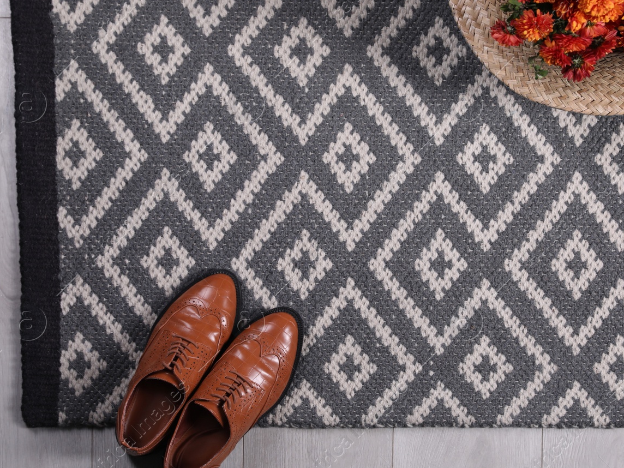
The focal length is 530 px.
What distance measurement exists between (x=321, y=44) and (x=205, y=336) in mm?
538

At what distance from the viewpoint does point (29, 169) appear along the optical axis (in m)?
0.95

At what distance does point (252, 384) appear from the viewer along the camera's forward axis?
901 mm

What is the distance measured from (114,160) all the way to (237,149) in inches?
8.4

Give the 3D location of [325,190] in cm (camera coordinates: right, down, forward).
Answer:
(3, -8, 92)

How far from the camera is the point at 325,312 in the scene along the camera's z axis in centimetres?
94

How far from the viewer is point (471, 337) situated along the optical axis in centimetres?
92

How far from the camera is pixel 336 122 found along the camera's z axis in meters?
0.92

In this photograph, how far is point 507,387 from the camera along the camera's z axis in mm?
923

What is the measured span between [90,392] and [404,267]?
587 mm

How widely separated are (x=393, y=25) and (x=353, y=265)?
42 cm

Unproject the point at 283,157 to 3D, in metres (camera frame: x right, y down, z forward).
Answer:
(-0.05, -0.13, 0.93)

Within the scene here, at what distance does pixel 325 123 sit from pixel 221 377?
466mm

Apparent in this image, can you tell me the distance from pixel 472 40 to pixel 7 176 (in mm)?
812

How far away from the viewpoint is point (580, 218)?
90 cm

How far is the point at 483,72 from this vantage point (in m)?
0.89

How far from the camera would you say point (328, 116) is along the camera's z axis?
91 centimetres

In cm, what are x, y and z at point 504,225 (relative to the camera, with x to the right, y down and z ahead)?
(34, -1, 91)
